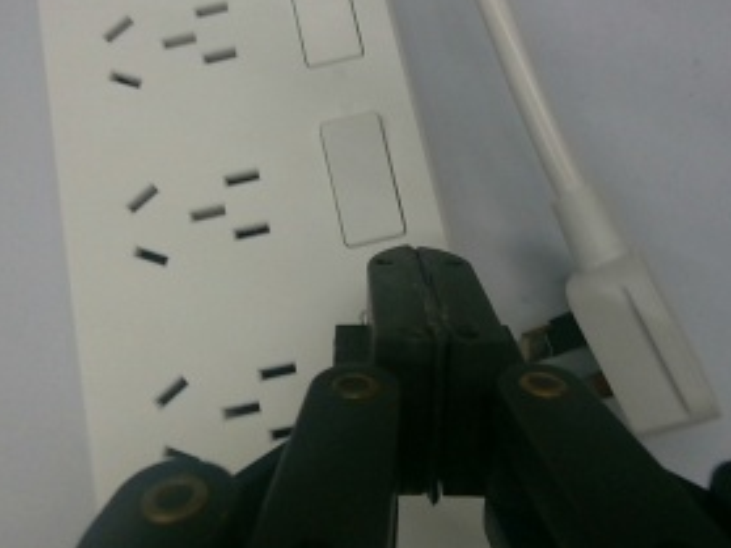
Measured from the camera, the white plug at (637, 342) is 10.7 cm away.
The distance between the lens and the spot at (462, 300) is 8.4 cm.
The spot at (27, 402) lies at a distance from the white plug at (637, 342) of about 14.6 cm.
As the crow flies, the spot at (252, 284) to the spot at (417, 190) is 4.1 cm.
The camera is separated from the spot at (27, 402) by 14.7 cm.
